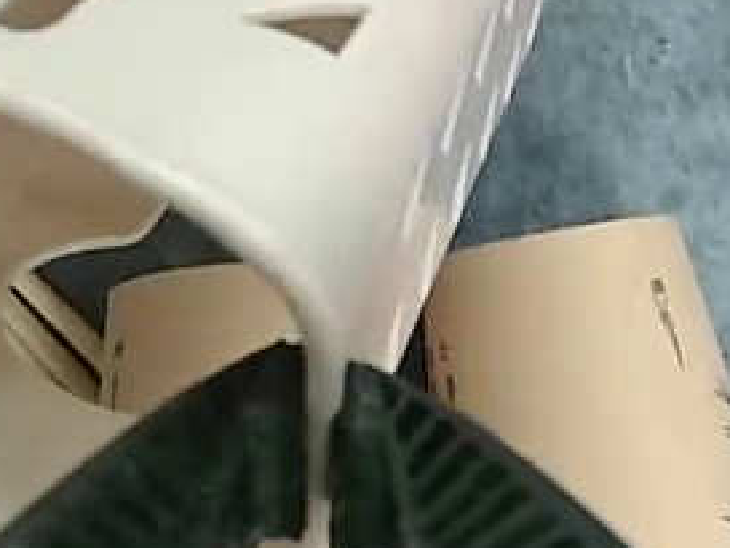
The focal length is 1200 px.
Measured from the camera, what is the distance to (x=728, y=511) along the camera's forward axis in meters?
0.212

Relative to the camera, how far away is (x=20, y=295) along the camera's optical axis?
279 mm

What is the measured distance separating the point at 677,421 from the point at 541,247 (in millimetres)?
40

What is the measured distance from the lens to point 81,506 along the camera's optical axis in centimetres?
10.3

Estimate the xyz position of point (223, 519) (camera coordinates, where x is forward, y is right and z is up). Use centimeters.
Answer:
(10.6, -1.2, -2.1)

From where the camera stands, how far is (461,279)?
0.231 meters

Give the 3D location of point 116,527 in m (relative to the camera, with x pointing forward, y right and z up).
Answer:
(0.101, -0.020, -0.020)

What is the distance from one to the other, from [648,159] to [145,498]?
190 millimetres

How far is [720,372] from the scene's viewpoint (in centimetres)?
23.0

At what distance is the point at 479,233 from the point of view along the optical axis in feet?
0.895

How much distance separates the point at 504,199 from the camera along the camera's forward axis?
273 mm

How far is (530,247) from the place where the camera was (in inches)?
8.98

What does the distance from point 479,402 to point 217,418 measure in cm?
11.3

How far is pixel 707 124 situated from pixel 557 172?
0.116 ft

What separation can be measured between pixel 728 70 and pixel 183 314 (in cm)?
13.3

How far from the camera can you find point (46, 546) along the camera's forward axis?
3.86 inches

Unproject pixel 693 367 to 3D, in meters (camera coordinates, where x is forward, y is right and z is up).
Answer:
(0.223, 0.061, -0.017)
